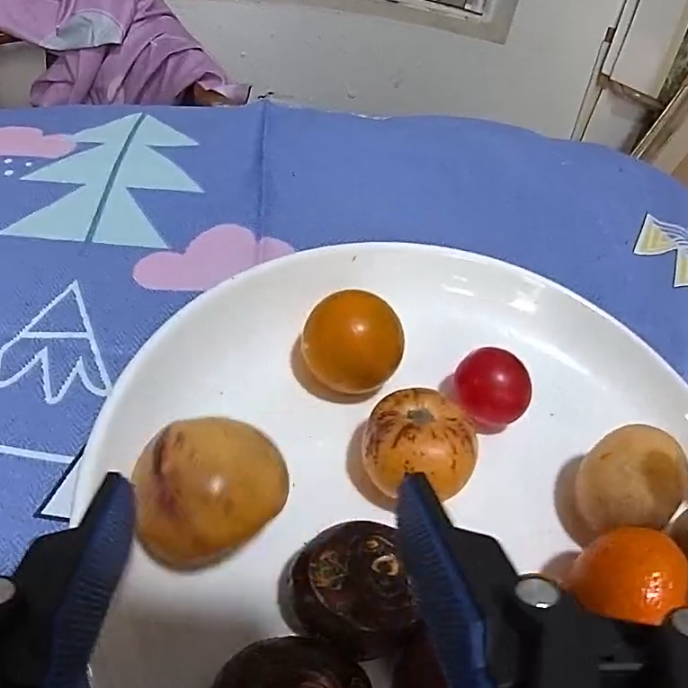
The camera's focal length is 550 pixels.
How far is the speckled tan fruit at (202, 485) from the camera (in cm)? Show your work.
True span ≈ 3.8 cm
Edges: (164, 428), (242, 544)
Apparent span = sqrt((242 - 164)^2 + (544 - 428)^2) = 140 px
Depth = focal length * true span / apparent span = 550 * 3.8 / 140 = 14.9 cm
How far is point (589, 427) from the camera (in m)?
0.21
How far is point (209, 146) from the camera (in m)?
0.33
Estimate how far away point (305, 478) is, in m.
0.18
